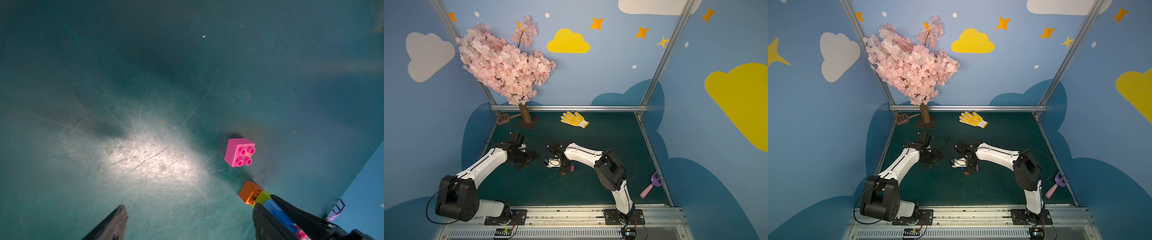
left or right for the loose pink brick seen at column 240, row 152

Right

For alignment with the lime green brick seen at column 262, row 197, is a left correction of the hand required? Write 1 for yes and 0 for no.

0

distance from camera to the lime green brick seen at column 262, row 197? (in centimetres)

21.9 centimeters

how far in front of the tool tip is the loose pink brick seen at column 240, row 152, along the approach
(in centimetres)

7.9 centimeters

